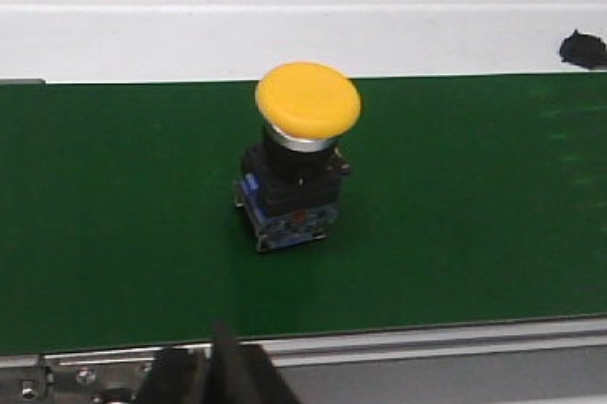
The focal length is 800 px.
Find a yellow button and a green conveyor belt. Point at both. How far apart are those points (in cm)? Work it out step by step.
Yellow button: at (306, 98), depth ≈ 28.8 cm
Green conveyor belt: at (59, 216), depth ≈ 34.1 cm
Difference across the image ≈ 10.7 cm
Depth difference = 34.1 - 28.8 = 5.3 cm
Straight-line distance = √(difference across the image² + depth difference²) = √(10.7² + 5.3²) = 11.9 cm
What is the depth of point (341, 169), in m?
0.31
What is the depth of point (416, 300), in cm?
32.7
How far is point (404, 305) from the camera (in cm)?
32.4
